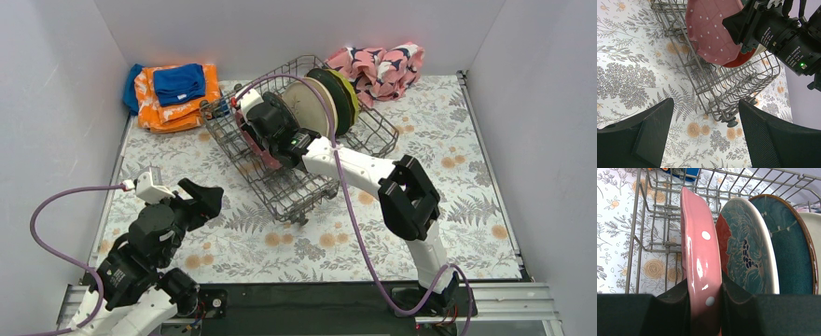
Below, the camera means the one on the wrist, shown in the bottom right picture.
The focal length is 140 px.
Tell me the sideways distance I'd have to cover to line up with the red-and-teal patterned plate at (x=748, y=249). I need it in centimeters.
About 4.8 centimeters to the right.
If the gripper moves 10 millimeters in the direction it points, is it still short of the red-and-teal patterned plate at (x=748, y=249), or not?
yes
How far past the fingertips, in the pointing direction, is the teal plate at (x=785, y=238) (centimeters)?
2.6 centimeters ahead.
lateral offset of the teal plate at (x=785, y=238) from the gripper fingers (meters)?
Estimate: 0.084 meters to the right.
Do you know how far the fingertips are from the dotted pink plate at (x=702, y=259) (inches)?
The dotted pink plate at (x=702, y=259) is 2.4 inches away.
